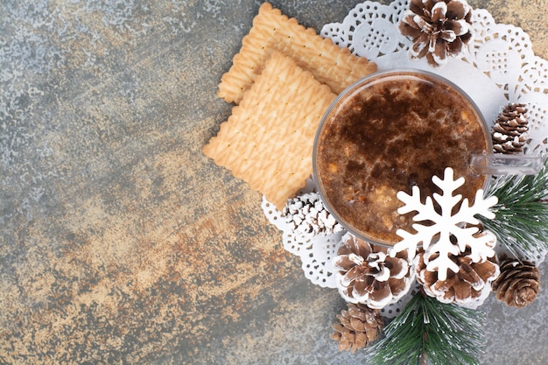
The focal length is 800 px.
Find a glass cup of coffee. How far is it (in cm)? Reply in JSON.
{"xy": [397, 149], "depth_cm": 39.8}
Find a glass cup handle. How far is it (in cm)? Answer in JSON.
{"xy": [506, 164], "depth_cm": 37.9}
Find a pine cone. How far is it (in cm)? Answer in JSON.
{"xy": [459, 280], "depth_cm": 40.3}
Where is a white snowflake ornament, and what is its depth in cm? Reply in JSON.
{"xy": [446, 225], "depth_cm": 37.7}
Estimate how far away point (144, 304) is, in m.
0.460
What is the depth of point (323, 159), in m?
0.406
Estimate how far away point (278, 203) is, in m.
0.443
